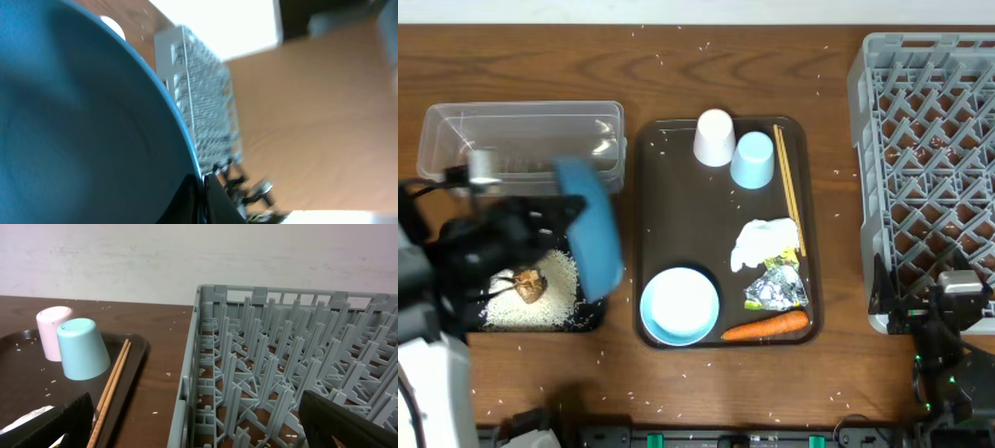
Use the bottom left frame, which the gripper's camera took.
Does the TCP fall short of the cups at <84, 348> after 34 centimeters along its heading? No.
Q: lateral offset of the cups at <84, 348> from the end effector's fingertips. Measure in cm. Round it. 18 left
